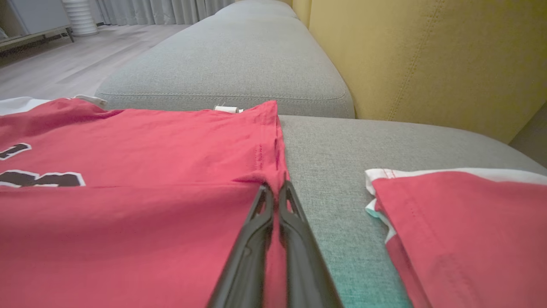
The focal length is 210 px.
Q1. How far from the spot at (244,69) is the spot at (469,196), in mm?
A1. It's about 419 mm.

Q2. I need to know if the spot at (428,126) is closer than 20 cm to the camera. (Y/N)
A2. N

